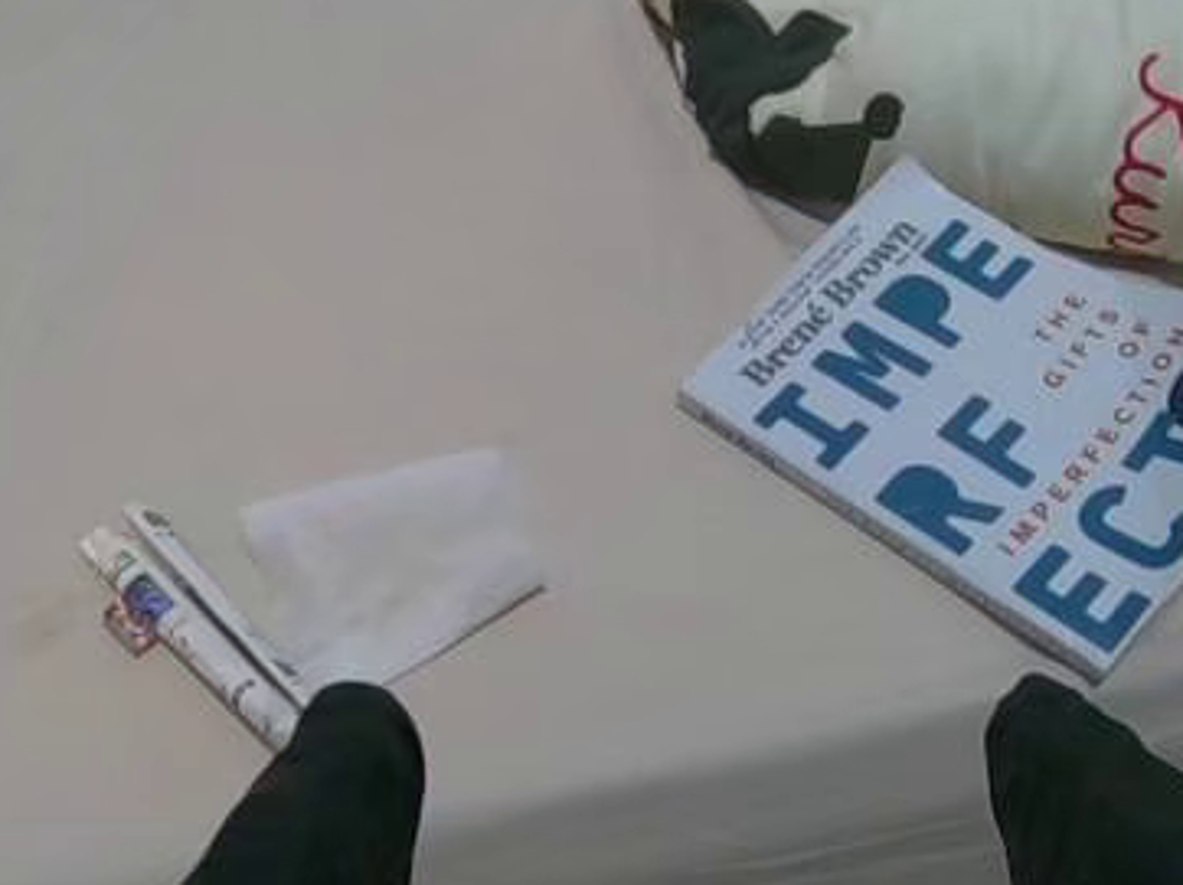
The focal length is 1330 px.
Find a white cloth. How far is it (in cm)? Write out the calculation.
Location: (383, 566)
Opposite edges: (276, 604), (529, 536)
Size in the image = sqrt((529 - 276)**2 + (604 - 536)**2) = 262 px
Actual size ~ 9.2 cm
Distance = focal length * actual size / size in the image = 1330 * 9.2 / 262 = 46.7 cm
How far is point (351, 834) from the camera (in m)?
0.084
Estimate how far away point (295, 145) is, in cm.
65.2
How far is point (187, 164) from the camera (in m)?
0.649
